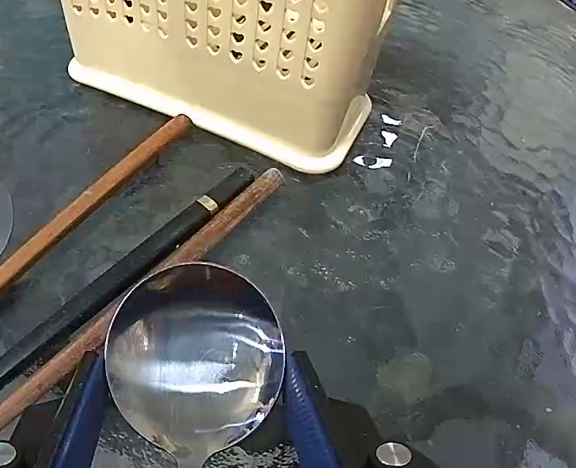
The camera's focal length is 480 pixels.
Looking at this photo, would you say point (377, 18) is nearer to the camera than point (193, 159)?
yes
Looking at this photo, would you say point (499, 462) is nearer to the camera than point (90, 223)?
yes
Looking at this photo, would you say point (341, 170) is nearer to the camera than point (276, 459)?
no
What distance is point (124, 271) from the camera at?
around 13.9 cm
